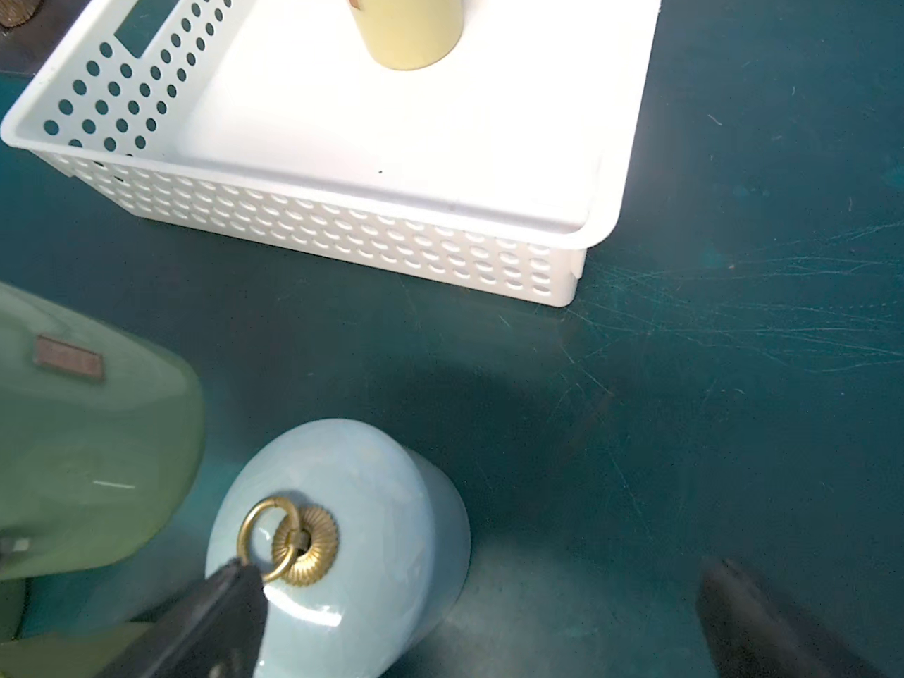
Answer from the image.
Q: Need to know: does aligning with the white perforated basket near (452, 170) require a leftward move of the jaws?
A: Yes
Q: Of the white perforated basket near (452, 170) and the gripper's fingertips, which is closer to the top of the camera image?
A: The white perforated basket near (452, 170)
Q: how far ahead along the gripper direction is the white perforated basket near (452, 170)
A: 0.268 meters
